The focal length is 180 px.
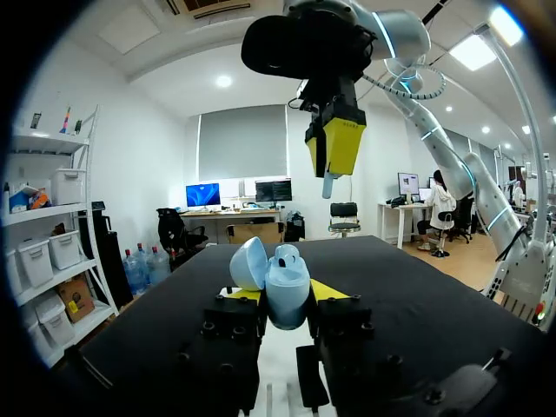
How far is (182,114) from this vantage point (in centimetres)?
250.5

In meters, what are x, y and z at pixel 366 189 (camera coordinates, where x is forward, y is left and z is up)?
(2.798, -1.305, 0.367)

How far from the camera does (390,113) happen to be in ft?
8.34

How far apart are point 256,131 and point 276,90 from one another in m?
0.77

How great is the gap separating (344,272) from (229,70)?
7.852 ft

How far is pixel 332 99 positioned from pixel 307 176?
276.2 centimetres

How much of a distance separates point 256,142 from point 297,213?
1.33 metres

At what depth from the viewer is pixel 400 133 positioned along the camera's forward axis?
257.6cm

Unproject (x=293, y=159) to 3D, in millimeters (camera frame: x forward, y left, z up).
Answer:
(2807, -102, 831)

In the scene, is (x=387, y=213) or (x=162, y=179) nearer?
(x=162, y=179)

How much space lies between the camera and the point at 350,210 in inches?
78.51

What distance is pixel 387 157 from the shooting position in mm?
2607

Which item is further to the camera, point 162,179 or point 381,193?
point 381,193

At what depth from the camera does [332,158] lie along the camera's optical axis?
0.395ft

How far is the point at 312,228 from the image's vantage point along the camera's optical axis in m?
2.87

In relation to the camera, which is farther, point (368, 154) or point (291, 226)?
point (368, 154)

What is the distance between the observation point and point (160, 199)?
2.20 meters
